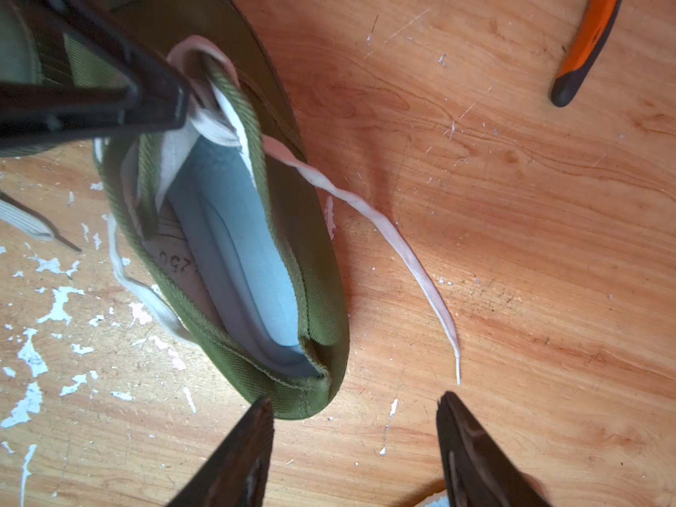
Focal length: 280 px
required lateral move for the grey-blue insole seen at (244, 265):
left
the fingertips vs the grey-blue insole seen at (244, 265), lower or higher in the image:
lower
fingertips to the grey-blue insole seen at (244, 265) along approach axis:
0.09 m
